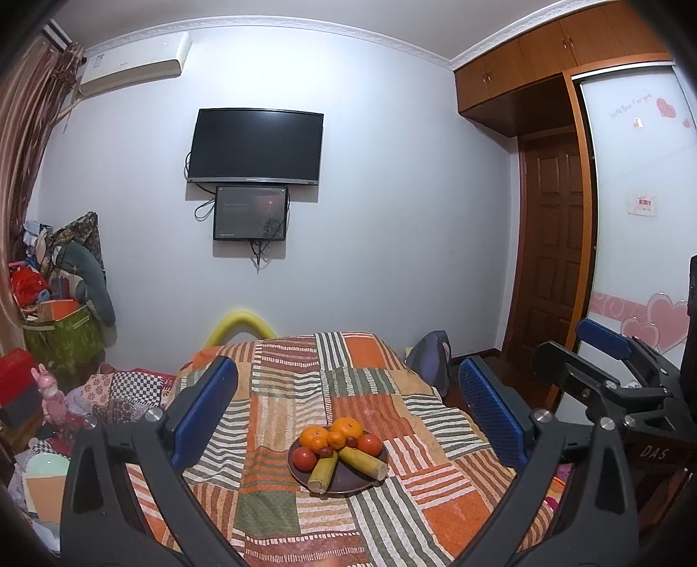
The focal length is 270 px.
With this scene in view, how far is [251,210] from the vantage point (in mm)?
1278

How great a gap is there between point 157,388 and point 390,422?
79.5 cm

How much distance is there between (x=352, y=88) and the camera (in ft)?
4.54

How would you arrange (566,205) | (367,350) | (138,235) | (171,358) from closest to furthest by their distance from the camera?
(367,350)
(138,235)
(171,358)
(566,205)

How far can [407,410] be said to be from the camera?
24.77 inches

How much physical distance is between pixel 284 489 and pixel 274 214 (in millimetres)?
1233

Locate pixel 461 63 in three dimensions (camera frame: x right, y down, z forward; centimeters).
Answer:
(88.0, -171.7, 144.2)

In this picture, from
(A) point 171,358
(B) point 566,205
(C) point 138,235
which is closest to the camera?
(C) point 138,235

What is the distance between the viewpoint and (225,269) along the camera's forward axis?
4.453 ft

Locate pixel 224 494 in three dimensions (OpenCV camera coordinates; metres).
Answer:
(-0.210, 0.357, 0.304)

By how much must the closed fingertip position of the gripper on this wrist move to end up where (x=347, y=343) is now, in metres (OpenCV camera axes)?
(-0.006, 0.178, 0.780)

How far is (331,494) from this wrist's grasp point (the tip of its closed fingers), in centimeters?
40.3

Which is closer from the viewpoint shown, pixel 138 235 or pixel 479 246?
pixel 138 235

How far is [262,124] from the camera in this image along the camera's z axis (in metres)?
1.21

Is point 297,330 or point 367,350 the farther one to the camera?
point 297,330

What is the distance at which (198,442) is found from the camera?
0.07m

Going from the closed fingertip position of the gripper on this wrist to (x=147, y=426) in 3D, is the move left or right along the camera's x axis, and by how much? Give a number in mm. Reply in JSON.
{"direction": "left", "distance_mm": 61}

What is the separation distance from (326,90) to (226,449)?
1776mm

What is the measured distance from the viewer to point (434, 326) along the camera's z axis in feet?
6.17

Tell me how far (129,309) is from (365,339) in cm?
138.6

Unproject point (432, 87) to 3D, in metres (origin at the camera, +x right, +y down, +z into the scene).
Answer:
(0.620, -1.448, 1.542)

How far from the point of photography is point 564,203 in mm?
1461

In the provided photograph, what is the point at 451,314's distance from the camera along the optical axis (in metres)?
1.92

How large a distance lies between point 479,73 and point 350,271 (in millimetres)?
1731

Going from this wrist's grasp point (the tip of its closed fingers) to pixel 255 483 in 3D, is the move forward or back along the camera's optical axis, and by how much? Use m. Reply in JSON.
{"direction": "forward", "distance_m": 0.219}

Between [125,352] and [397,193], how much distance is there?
79.80 inches

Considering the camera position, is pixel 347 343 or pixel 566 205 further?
pixel 566 205
